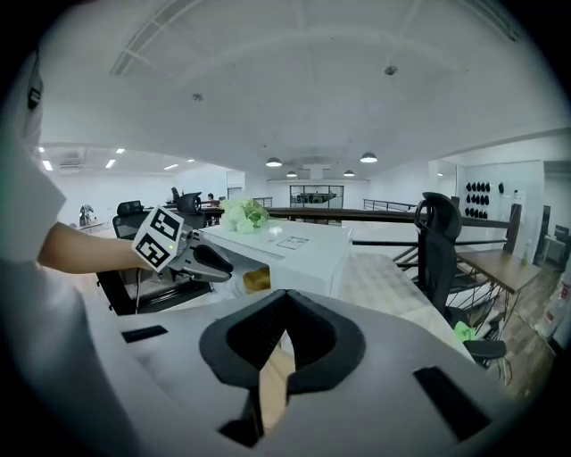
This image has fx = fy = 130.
The z-distance from the camera to point (x=401, y=273) is 543 mm.
Weighing point (x=233, y=244) against point (x=362, y=115) for camera distance, the nearer is point (x=233, y=244).
Point (x=247, y=225) has a depth from the camera of 355 mm.
